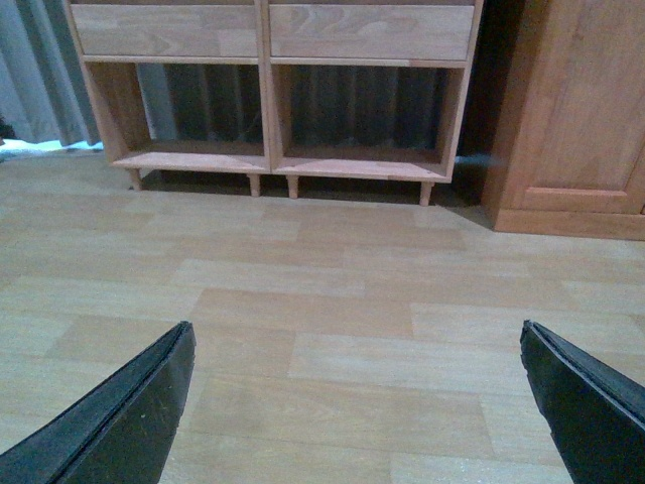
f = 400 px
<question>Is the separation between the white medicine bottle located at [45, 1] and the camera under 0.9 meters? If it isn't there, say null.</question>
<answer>null</answer>
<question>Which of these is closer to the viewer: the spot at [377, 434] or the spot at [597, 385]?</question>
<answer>the spot at [597, 385]</answer>
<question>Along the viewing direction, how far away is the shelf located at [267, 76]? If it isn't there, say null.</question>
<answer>approximately 1.178 meters</answer>
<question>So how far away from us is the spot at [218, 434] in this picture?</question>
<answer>approximately 0.641 meters</answer>
